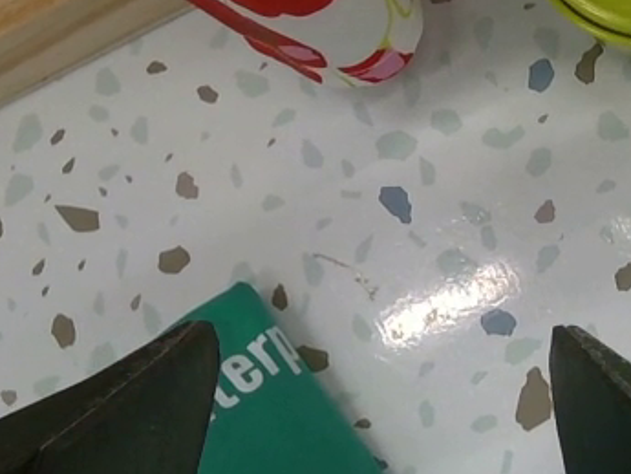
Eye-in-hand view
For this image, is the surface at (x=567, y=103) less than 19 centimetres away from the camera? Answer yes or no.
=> no
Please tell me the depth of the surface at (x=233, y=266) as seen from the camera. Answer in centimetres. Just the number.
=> 36.9
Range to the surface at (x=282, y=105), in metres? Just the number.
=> 0.370
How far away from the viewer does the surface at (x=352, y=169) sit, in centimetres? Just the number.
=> 34.9
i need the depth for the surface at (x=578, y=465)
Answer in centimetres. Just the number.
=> 11.8
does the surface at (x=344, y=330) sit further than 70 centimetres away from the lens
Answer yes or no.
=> no
